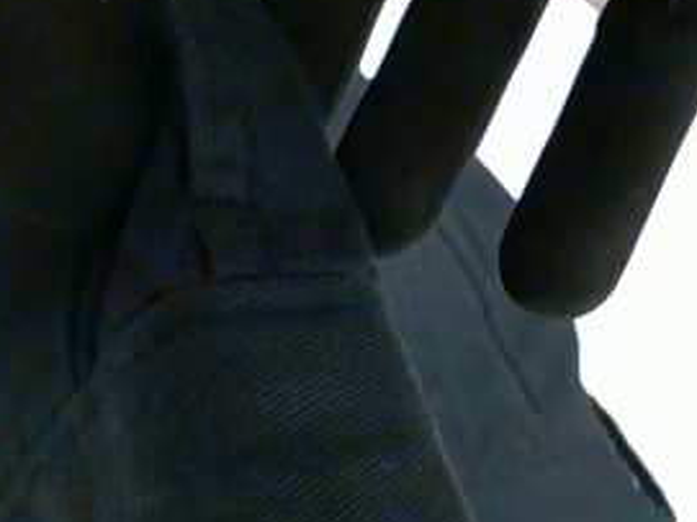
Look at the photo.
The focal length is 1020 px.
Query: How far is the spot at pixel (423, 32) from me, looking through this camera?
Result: The depth is 13 centimeters.
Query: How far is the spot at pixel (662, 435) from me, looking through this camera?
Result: The depth is 42 centimeters.
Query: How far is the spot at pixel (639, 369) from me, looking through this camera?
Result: The depth is 44 centimeters.
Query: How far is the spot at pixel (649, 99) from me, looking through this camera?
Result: The depth is 12 centimeters.
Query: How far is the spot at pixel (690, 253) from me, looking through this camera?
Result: The depth is 55 centimeters.
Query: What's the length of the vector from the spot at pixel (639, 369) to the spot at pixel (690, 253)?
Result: roughly 13 centimeters
